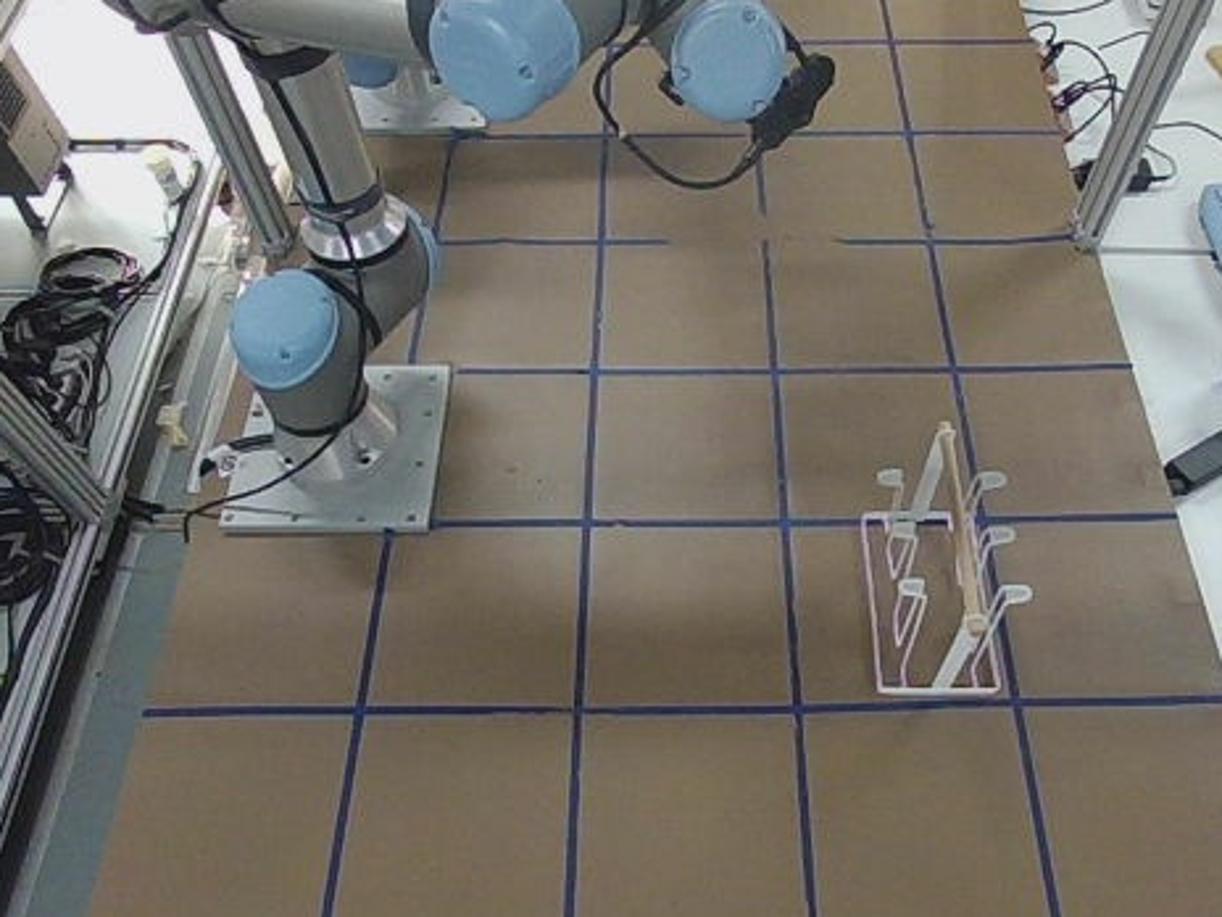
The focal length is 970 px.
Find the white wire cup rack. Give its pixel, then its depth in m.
(933, 612), 1.116 m
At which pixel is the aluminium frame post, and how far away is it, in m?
(1181, 25), 1.125 m
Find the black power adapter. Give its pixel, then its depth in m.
(1191, 467), 1.282 m
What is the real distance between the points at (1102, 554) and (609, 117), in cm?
102.4
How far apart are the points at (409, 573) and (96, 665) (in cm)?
120.9
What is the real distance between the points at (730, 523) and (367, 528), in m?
0.441
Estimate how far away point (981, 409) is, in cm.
126.3
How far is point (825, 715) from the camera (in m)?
1.057
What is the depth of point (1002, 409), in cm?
126.4
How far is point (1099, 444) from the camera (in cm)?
123.3
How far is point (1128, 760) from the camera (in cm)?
102.9
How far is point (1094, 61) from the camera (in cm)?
174.7
